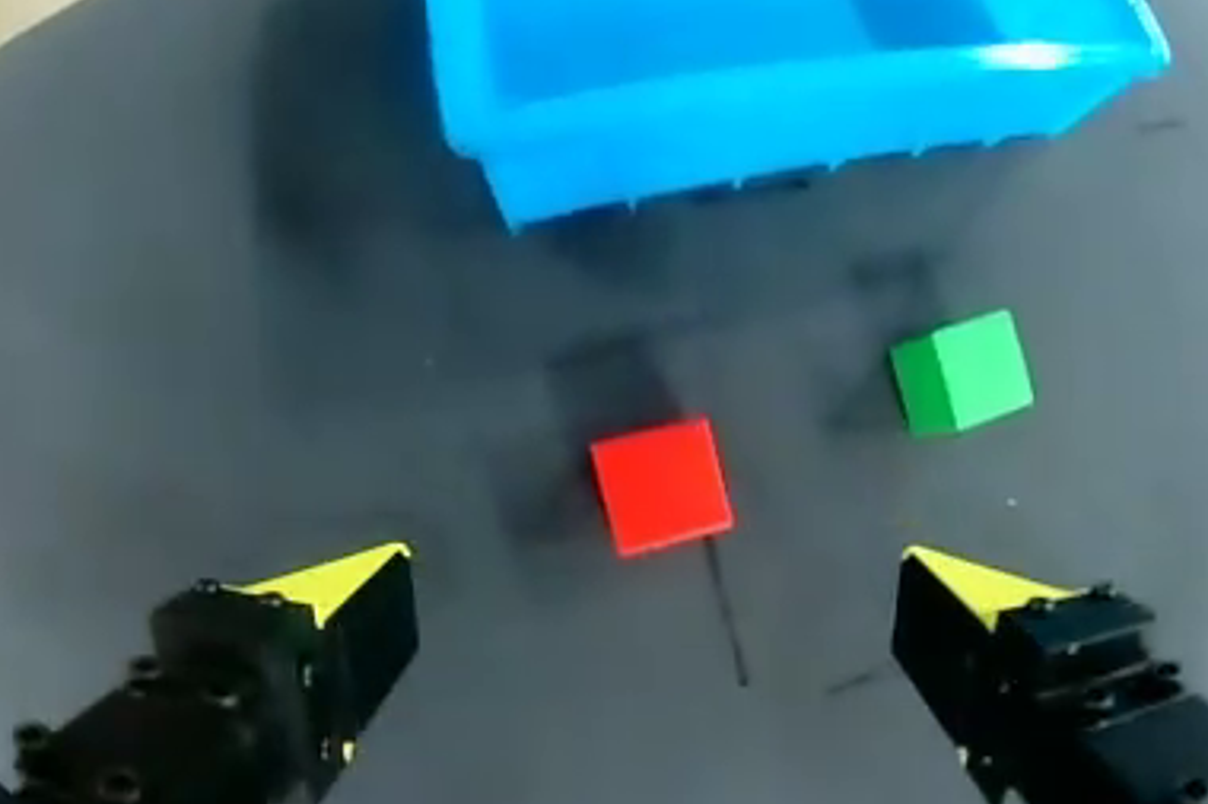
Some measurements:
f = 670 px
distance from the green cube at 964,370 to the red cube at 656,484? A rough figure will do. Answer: 4 inches
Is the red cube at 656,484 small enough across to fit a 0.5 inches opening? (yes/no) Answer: no
